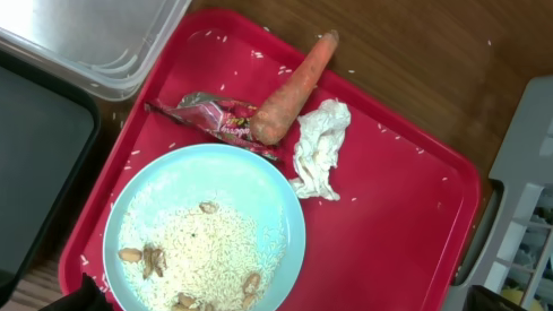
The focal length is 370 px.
In this image, the depth of the surface at 72,212 is roughly 0.315 meters.
The surface at 510,189 lies at roughly 0.436 meters from the camera.
The Euclidean distance from the surface at 439,67 to the surface at 141,35 measures 0.339 meters.
The camera is separated from the surface at 318,258 by 0.389 meters.
The distance from the camera to the surface at 141,35 is 0.335 meters.
The straight-line distance between the surface at 510,189 and the surface at 72,212 is 0.476 meters.
From the lens, the surface at 144,44 is about 0.333 meters away.
